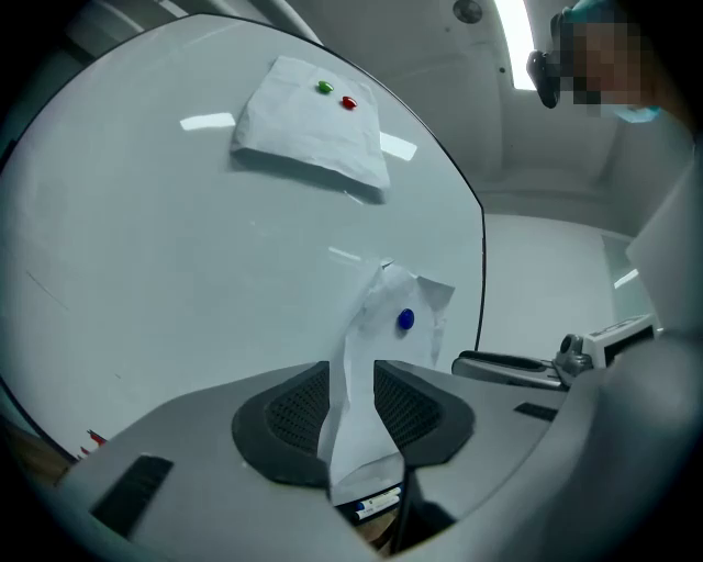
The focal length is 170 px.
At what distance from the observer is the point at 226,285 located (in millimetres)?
120

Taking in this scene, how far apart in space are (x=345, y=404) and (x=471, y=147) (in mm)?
2595

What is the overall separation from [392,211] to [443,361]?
29.6 centimetres

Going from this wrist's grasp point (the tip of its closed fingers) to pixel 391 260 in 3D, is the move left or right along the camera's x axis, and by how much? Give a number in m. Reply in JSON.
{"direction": "right", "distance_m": 0.045}

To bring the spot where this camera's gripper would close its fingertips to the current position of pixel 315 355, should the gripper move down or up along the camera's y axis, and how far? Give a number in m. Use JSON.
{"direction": "down", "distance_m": 0.022}

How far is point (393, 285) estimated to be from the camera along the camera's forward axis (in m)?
0.220

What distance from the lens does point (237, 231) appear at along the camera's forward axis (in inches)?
5.02

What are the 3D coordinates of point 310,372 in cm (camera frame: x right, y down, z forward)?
(-2.7, 5.8, 9.4)

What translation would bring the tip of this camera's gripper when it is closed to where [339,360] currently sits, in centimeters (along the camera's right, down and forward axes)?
(-2.3, 3.4, 6.0)

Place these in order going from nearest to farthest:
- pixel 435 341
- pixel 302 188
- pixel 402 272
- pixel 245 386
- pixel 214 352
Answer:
pixel 245 386, pixel 214 352, pixel 302 188, pixel 402 272, pixel 435 341

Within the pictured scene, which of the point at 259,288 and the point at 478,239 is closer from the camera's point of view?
the point at 259,288

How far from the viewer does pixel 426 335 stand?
0.255 m

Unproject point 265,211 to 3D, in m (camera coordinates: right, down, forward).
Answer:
(-0.084, -0.067, 0.141)

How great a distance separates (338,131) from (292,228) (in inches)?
6.73

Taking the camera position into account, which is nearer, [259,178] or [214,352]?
[214,352]

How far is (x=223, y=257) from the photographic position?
12.0 cm

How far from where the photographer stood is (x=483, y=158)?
57.15 inches

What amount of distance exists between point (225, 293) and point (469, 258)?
50.4 centimetres

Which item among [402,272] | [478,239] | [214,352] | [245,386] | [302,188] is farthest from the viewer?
[478,239]

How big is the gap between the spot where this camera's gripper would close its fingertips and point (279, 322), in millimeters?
84

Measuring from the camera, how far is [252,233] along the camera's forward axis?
13.4cm

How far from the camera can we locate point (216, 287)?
116mm

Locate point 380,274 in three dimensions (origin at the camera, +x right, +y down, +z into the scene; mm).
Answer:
(35, -7, 211)

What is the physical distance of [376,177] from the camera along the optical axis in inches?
8.27

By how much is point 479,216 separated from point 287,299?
68.7cm

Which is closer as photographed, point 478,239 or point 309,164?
point 309,164

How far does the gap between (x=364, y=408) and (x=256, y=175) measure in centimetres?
29.7
